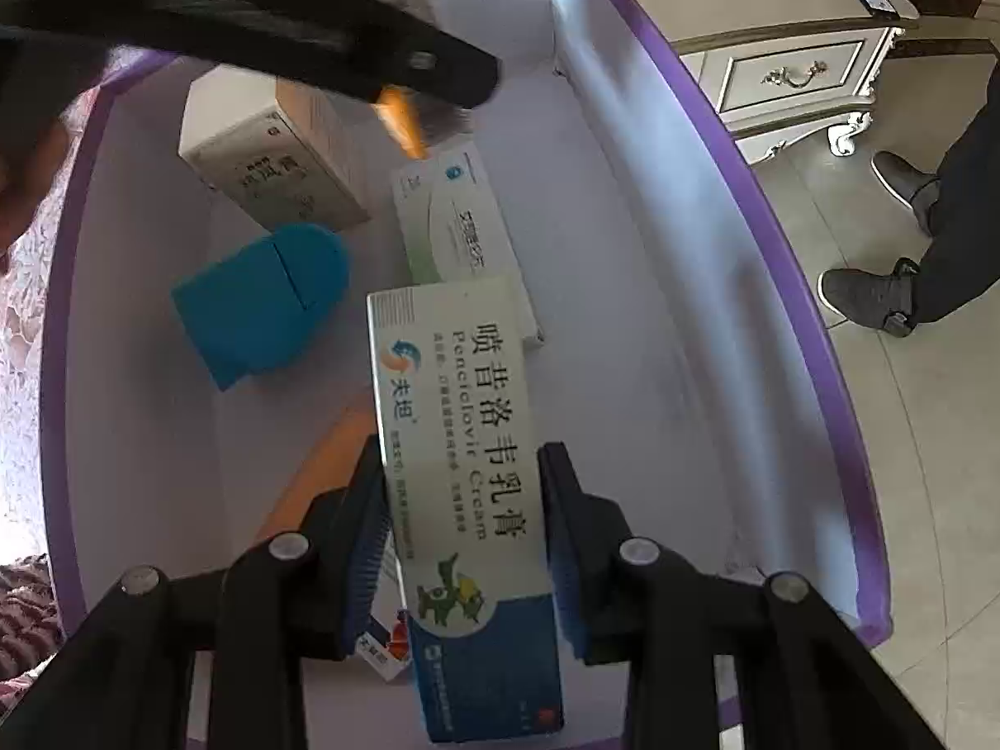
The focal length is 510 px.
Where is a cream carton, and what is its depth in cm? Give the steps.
Location: (448, 354)
Edges: (393, 520), (541, 502)
Size in the image = √((541 - 393)² + (520 - 502)²) = 149 px
Real size ≈ 3.1 cm
Distance = focal length × real size / size in the image = 510 × 3.1 / 149 = 10.6 cm
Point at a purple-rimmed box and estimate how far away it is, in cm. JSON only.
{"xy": [687, 377], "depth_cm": 20.3}
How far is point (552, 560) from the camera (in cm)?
9.6
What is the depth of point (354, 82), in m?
0.081
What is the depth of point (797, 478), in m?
0.118
